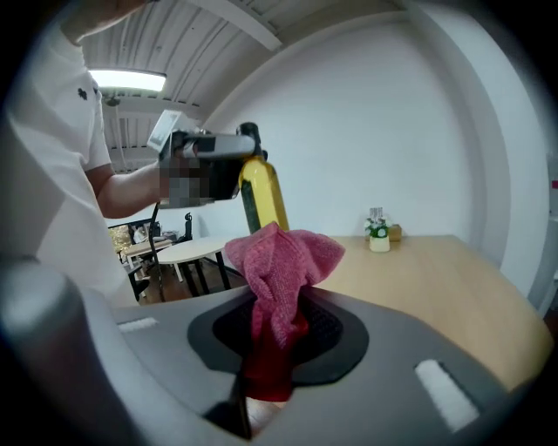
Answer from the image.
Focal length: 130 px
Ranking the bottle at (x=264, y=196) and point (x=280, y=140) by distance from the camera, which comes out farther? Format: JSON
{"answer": "point (x=280, y=140)"}
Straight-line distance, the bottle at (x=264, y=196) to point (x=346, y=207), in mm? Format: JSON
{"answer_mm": 915}
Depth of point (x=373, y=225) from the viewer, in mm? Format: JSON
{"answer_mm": 590}
